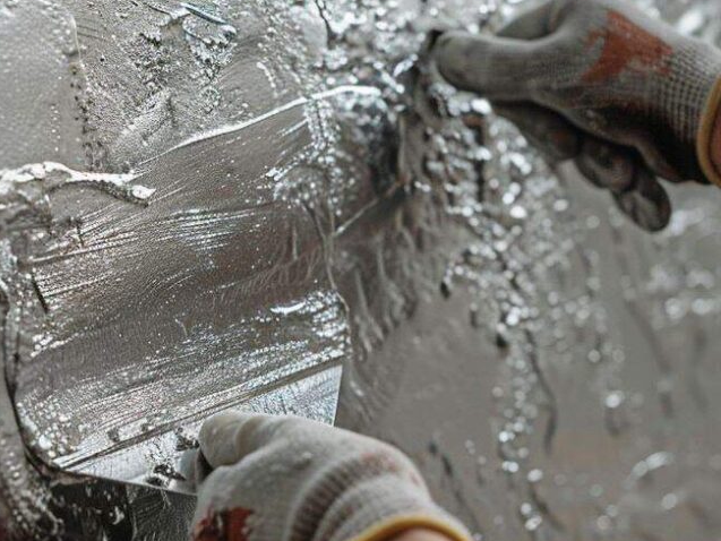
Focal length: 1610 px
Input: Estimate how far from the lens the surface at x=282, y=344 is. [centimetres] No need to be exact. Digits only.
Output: 86
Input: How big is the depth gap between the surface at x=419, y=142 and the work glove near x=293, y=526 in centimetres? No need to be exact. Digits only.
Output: 31
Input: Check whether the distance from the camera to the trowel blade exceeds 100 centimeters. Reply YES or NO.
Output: NO
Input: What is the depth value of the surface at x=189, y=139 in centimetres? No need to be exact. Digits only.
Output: 81
